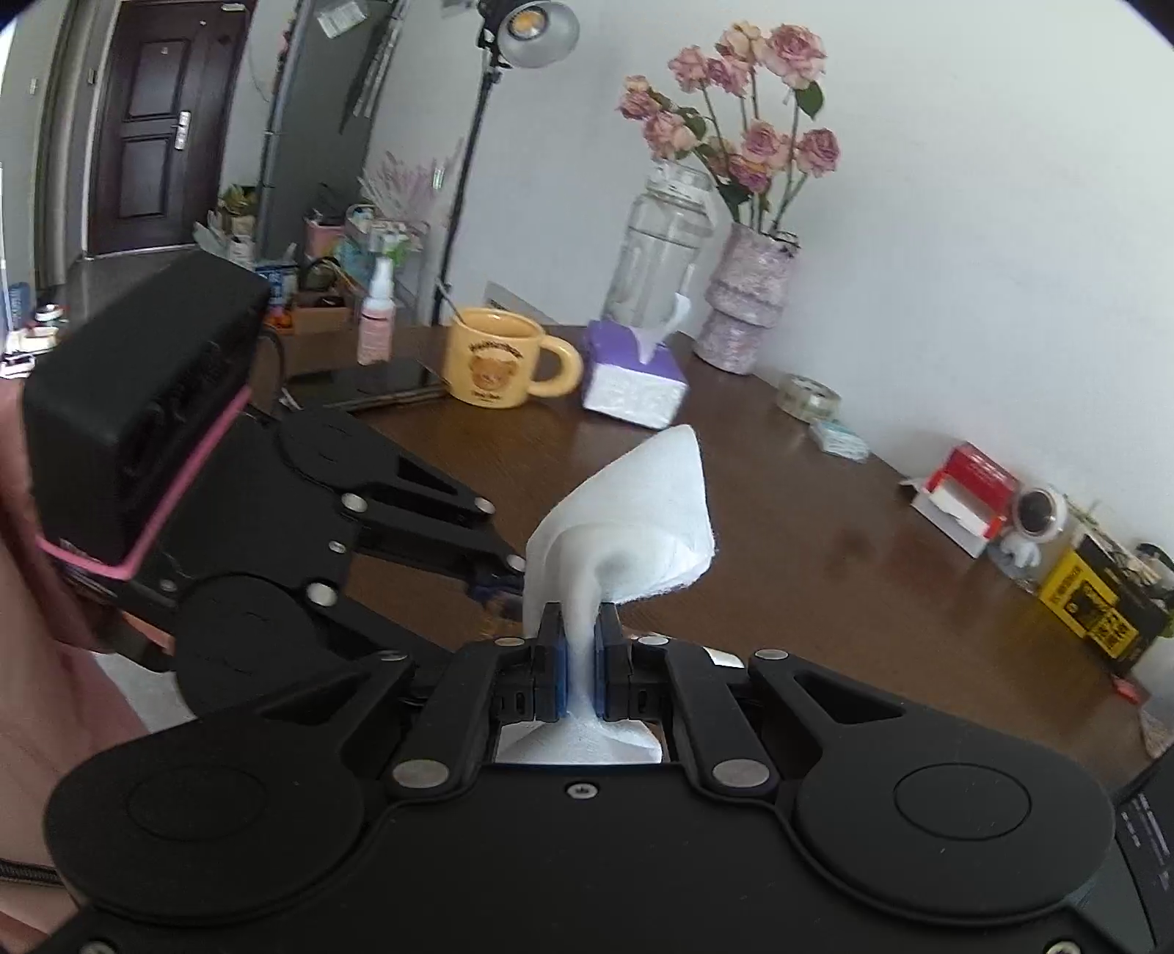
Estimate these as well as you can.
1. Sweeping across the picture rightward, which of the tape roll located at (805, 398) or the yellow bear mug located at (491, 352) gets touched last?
the tape roll
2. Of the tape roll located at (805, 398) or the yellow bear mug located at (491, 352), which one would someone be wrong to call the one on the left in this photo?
the tape roll
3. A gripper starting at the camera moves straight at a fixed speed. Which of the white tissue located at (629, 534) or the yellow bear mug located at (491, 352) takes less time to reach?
the white tissue
